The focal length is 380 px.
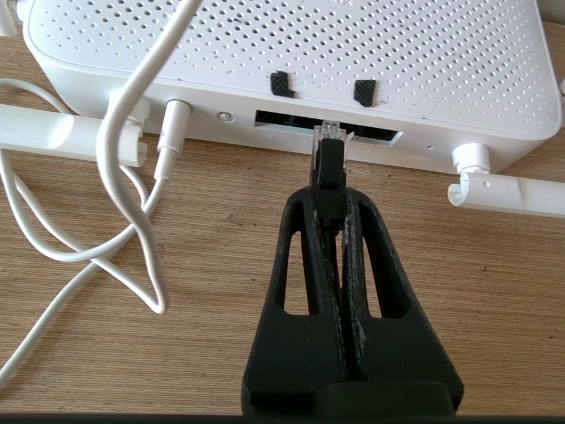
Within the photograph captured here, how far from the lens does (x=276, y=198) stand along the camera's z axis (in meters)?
0.160

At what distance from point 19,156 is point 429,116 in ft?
0.519

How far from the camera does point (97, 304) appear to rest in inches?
5.34

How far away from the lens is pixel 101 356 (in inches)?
5.11

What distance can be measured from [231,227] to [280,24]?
7.9cm

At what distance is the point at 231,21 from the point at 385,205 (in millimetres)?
96

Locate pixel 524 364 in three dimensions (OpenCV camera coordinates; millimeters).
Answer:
(96, 61, 148)

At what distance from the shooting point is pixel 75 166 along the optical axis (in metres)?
0.155

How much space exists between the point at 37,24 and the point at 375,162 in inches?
5.38

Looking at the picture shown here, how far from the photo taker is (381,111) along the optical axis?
0.456ft

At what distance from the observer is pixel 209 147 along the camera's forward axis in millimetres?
165

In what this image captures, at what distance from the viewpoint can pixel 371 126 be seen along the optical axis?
14.6 centimetres

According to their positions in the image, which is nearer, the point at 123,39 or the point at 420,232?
the point at 123,39

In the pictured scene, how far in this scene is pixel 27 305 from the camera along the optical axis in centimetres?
13.3

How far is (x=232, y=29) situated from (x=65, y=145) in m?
0.071

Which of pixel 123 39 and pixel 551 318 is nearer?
pixel 123 39

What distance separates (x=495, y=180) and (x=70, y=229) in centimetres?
16.1

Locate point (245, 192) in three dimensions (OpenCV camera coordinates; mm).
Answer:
(-15, -8, 159)

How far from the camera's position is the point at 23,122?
5.10 inches

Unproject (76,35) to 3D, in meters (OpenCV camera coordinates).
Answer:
(-0.070, -0.061, 0.134)
